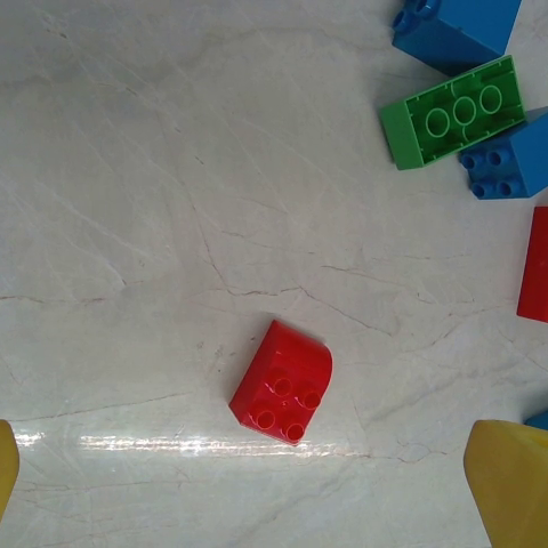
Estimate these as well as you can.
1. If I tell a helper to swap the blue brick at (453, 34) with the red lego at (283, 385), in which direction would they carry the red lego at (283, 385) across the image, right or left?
right
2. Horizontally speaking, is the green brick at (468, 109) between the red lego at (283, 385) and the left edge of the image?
no
